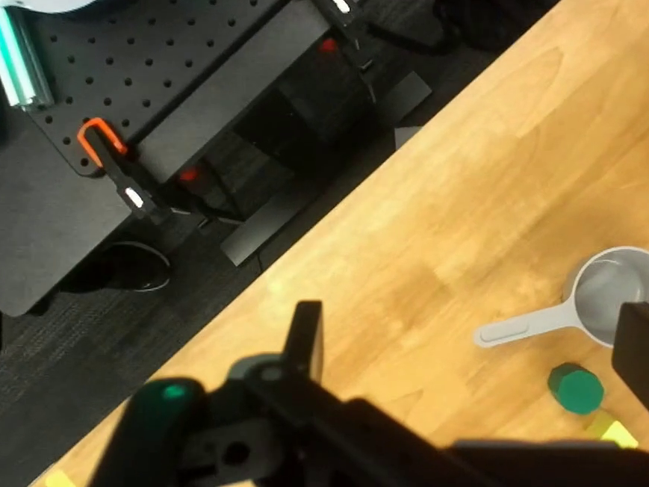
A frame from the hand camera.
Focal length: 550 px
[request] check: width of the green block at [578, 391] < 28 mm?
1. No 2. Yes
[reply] 1
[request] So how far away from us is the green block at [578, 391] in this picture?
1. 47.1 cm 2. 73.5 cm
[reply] 1
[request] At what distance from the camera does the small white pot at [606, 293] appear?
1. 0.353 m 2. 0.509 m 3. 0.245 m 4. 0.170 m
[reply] 2
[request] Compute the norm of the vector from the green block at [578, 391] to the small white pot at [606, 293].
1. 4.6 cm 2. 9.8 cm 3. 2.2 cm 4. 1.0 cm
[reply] 2
